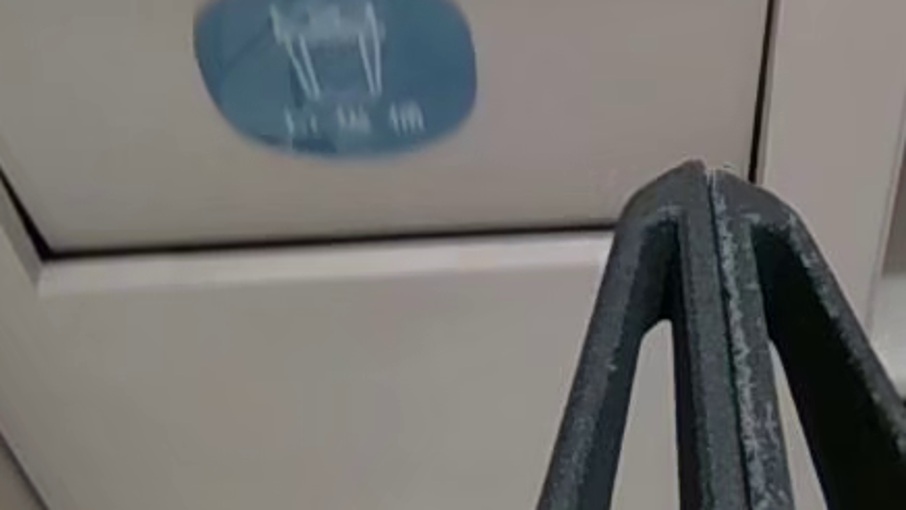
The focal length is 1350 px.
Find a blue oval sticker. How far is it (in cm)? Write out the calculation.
Position in the image: (336, 61)
Edge pixels: (197, 61), (475, 61)
Apparent span = 475 − 197 = 278 px
Physical span ≈ 10.0 cm
Depth = focal length × physical span ÷ apparent span = 1350 × 10.0 ÷ 278 = 48.6 cm
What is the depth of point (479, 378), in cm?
62.5
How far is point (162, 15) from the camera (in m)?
0.463
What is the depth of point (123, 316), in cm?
57.5
